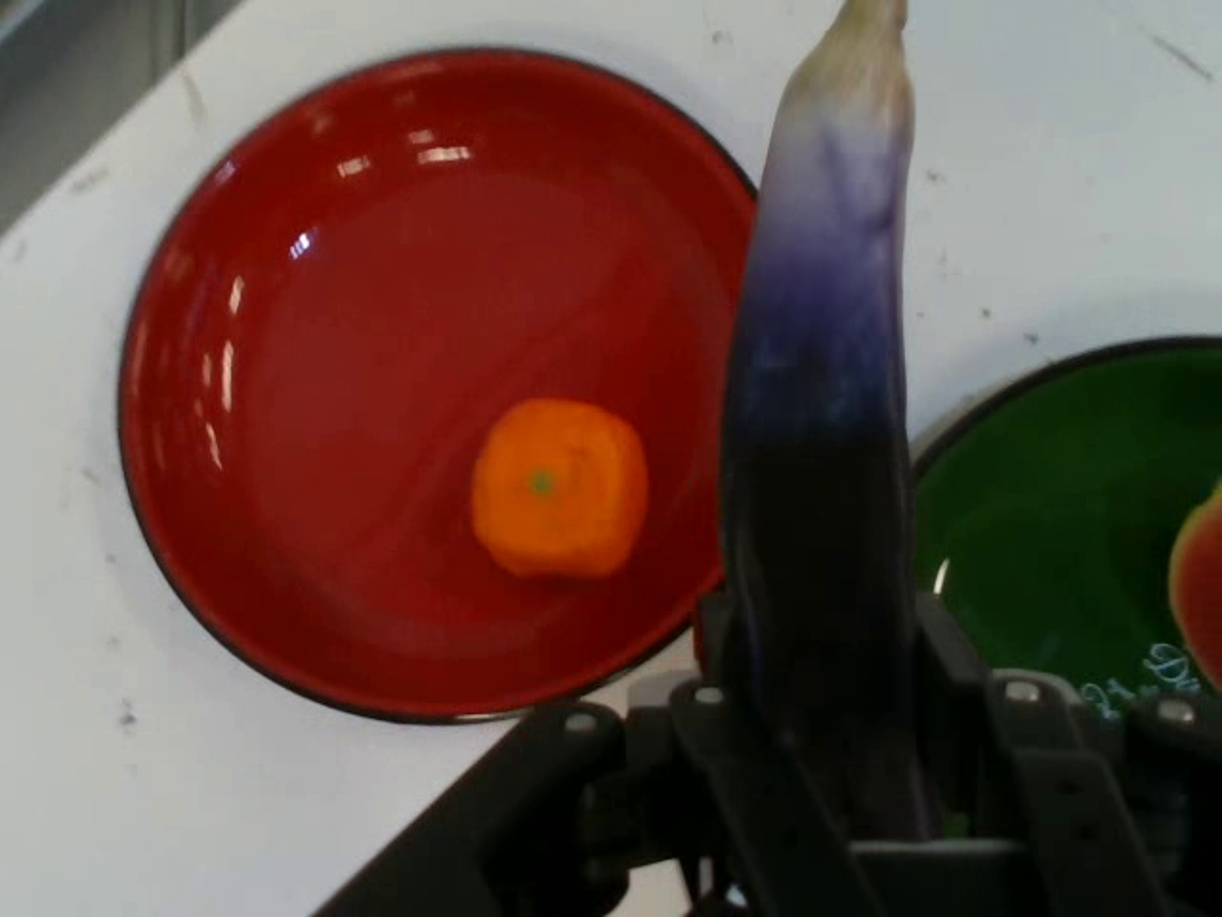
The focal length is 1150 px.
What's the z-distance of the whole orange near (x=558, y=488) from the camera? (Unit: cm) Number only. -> 37.5
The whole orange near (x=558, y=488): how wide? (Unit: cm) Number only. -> 5.9
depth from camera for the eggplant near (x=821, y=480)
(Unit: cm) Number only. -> 15.0
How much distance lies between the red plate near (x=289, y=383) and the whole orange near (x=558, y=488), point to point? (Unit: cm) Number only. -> 13.2
